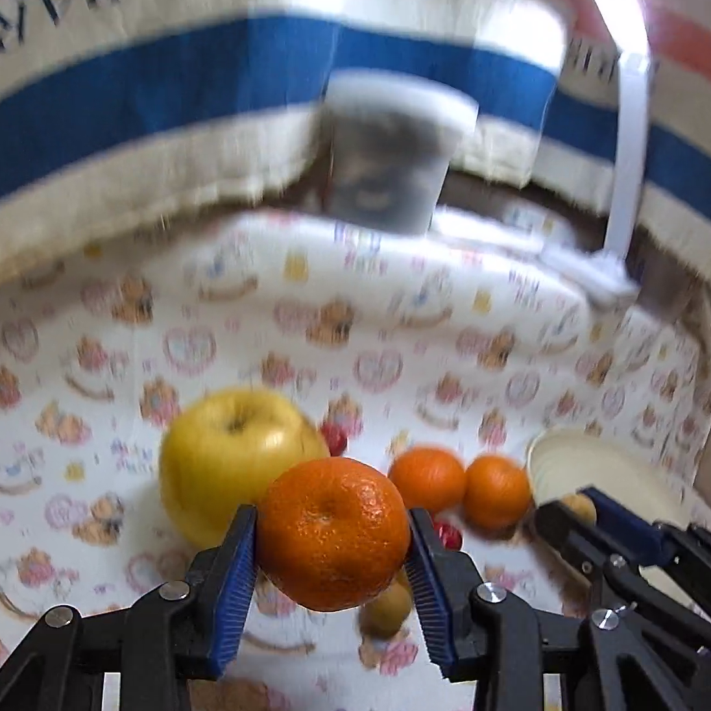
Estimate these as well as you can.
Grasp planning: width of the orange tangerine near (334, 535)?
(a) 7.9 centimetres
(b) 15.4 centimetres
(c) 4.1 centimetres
c
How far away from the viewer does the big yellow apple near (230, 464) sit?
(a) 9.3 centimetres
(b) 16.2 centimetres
b
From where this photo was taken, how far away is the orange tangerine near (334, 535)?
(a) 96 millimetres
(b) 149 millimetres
a
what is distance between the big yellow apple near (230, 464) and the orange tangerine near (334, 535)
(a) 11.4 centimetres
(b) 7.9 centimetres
b
